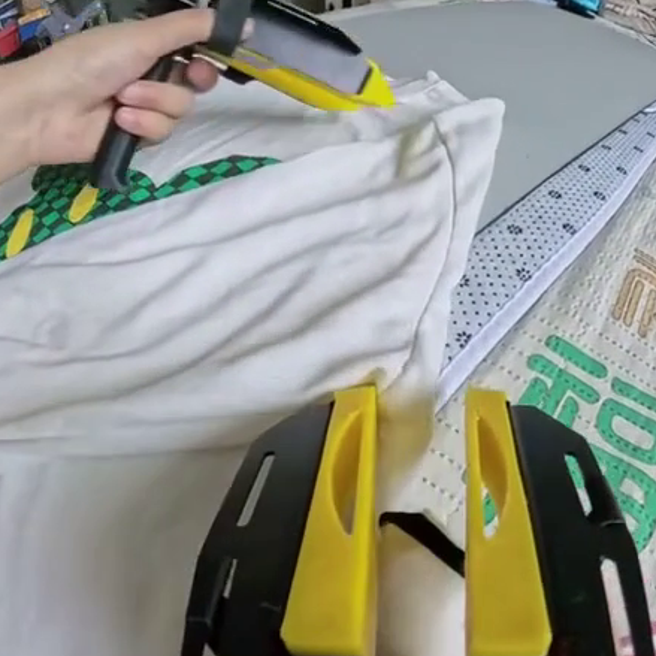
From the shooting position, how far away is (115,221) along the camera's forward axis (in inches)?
12.74

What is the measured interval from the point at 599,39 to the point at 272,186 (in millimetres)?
947

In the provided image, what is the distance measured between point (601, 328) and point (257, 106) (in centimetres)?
39.7

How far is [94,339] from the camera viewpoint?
0.252m

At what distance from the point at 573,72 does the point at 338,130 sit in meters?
0.445

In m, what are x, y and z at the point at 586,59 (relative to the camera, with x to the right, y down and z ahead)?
(0.427, -0.513, 0.591)

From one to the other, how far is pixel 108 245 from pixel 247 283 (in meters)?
0.128

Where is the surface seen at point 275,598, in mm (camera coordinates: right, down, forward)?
(-11, 45, 63)

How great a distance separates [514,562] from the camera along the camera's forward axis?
0.060 metres

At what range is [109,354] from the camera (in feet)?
0.799

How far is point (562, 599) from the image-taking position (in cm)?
5.1

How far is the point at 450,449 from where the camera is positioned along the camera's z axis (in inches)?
7.64

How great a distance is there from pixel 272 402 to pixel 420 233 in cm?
14.6

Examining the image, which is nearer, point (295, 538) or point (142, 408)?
point (295, 538)

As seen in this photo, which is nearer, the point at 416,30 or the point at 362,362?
the point at 362,362

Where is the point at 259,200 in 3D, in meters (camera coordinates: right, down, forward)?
(-0.052, -0.094, 0.310)

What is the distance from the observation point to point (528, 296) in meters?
0.252

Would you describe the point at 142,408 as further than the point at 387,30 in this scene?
No

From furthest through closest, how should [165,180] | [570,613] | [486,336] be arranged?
[165,180] > [486,336] > [570,613]

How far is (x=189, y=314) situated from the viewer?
0.837 ft

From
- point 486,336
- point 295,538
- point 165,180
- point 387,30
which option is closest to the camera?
point 295,538

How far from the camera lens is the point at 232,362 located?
0.743 ft

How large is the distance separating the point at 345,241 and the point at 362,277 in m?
0.035
